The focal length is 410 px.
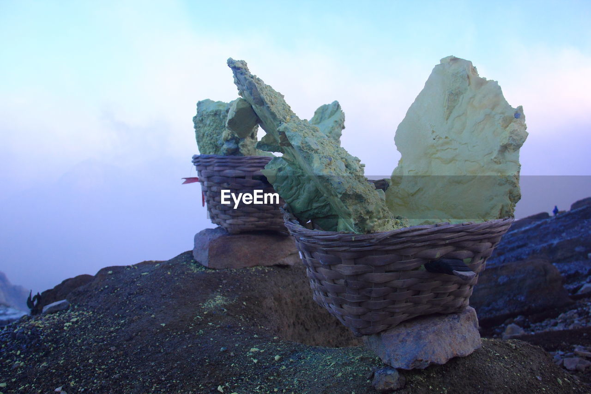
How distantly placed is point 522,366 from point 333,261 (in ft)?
2.59

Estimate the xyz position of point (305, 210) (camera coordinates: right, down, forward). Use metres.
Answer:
(0.04, 0.05, 1.55)

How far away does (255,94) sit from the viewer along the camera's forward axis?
4.70 ft

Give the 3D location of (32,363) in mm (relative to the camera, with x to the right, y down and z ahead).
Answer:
(-1082, 683, 1693)

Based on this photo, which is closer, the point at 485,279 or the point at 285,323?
the point at 285,323

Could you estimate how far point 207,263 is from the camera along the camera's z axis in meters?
2.58

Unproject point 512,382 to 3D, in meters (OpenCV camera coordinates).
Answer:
(0.67, 0.57, 1.28)

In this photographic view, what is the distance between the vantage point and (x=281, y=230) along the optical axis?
2.68 meters

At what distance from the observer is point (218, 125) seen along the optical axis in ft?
8.31

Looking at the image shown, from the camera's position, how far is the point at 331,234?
111cm

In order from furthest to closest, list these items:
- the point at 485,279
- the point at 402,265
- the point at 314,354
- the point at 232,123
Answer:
the point at 485,279, the point at 232,123, the point at 314,354, the point at 402,265

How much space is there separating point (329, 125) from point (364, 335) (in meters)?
1.23

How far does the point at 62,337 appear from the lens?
1901 millimetres

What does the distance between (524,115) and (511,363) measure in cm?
85

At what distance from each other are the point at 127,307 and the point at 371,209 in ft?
5.27

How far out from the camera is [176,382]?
4.66 ft

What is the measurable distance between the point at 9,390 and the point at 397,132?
178 centimetres

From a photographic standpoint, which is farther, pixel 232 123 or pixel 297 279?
pixel 297 279

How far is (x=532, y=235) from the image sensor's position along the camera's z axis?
3.83 metres

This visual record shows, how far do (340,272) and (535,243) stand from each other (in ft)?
10.6

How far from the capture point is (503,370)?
132 cm

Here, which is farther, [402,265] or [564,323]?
[564,323]

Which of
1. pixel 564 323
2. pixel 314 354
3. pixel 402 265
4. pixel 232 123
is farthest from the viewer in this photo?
pixel 564 323
